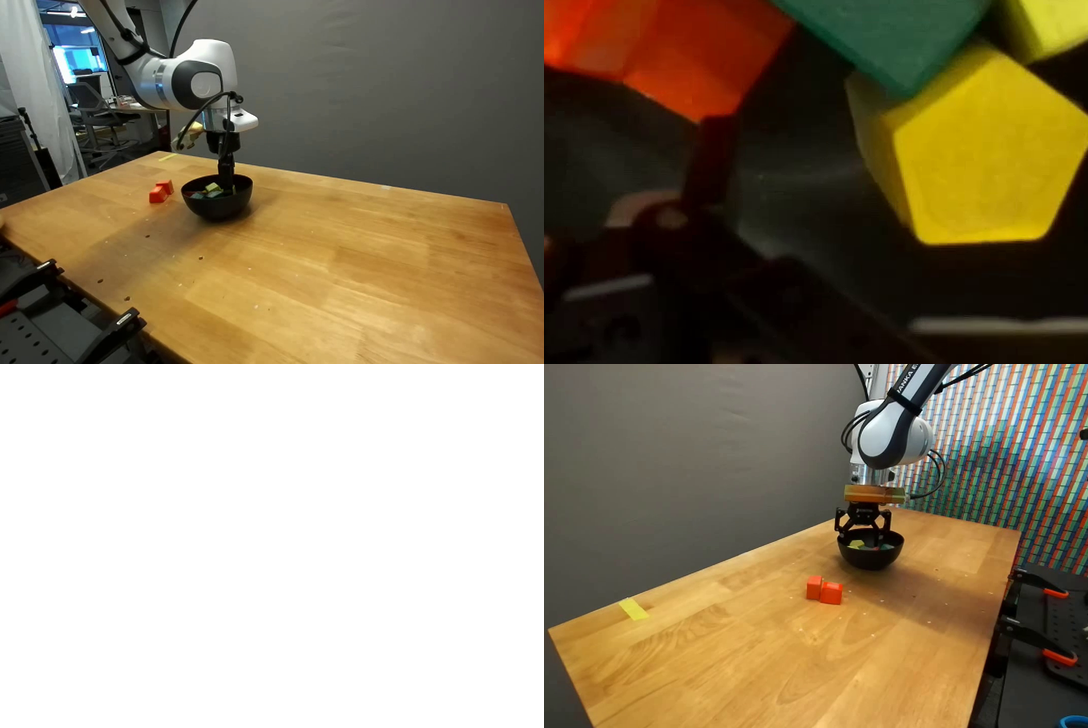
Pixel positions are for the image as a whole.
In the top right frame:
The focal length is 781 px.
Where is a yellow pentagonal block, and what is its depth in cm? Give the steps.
Location: (996, 157)
Opposite edges: (956, 58), (1004, 242)
Span in pixels = sqrt((1004 - 956)**2 + (242 - 58)**2) = 190 px
Physical span ~ 3.5 cm
Distance = focal length * physical span / span in pixels = 781 * 3.5 / 190 = 14.4 cm
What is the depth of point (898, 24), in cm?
13.3
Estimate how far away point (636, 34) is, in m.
0.151
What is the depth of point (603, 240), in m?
0.119
